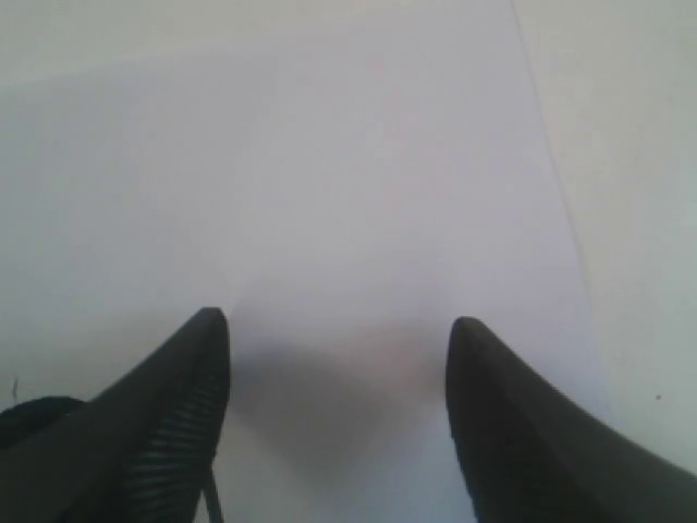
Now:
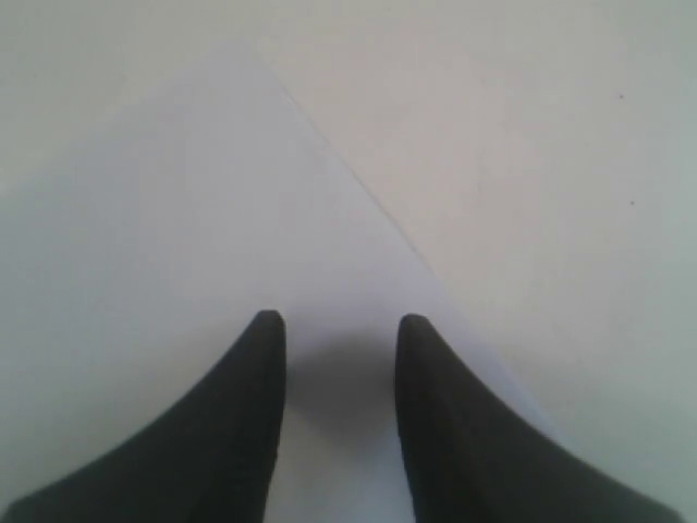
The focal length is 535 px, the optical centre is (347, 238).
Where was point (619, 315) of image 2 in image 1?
out of view
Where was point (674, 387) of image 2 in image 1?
out of view
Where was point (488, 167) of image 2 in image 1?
[640, 132]
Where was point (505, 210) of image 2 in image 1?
[650, 178]
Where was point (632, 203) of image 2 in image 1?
out of view
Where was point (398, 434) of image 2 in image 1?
on the gripper
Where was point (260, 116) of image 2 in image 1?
[424, 41]
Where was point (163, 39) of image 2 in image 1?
out of view
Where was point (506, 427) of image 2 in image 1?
on the gripper
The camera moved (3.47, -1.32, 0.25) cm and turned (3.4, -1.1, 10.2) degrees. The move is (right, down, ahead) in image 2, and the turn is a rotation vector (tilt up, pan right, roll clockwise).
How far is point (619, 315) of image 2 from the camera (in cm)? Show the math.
Match in image 1: out of view, so can't triangulate
Depth ~ 12.1 cm
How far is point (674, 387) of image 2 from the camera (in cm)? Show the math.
Match in image 1: out of view, so can't triangulate
Depth ~ 11.9 cm
